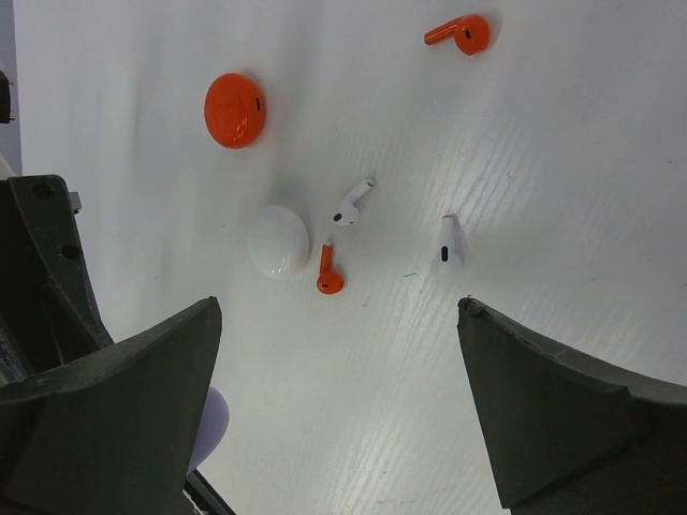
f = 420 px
Input: If I jog the gripper right, will it be heading toward the orange disc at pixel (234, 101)? Answer yes or no.
Output: no
Input: Would getting the orange earbud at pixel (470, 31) to the orange disc involve moving it closer to the camera or farther from the camera?
Output: farther
Input: In relation to the orange earbud, is the orange disc right or left in the image?
Output: left
